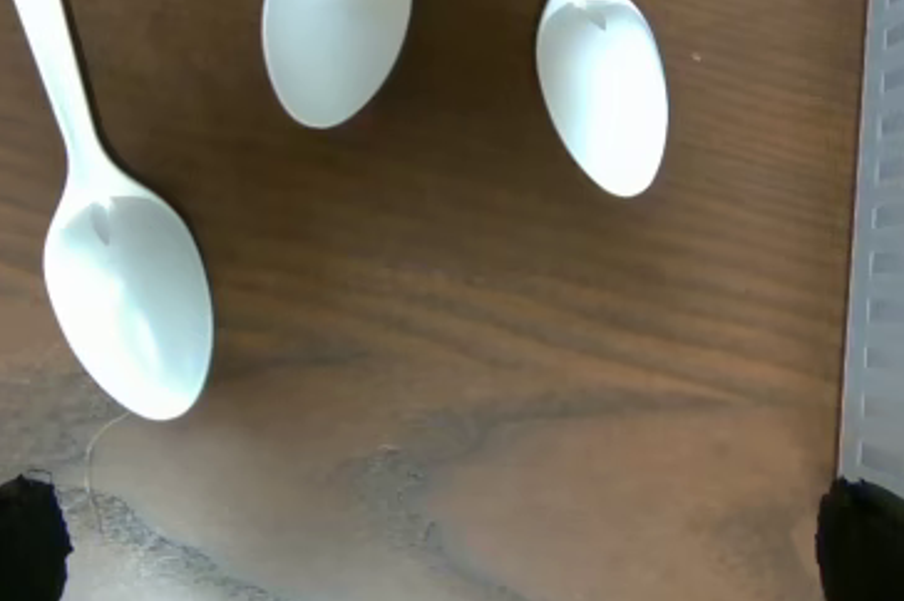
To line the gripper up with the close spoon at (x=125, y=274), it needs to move 0.075 m to the left.
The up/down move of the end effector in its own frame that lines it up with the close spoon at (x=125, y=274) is 0.023 m down.
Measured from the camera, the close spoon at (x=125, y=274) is 0.198 m away.
